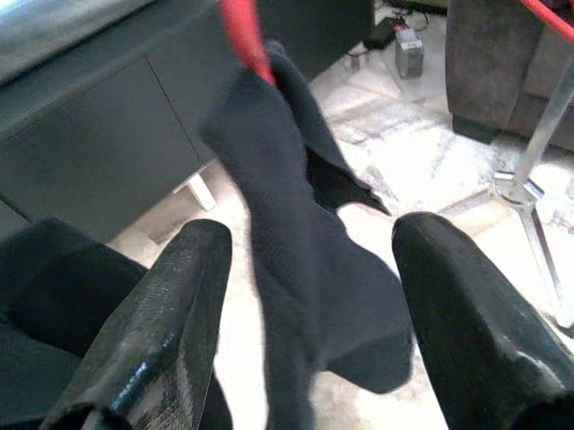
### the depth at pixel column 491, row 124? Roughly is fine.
Approximately 0.99 m.

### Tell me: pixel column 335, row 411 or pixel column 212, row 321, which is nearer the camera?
That's pixel column 212, row 321.

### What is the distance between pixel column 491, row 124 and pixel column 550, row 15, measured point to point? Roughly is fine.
Just about 0.73 m.

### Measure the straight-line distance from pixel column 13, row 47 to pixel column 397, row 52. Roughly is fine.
They're about 1.21 m apart.

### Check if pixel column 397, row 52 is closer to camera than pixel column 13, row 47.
No

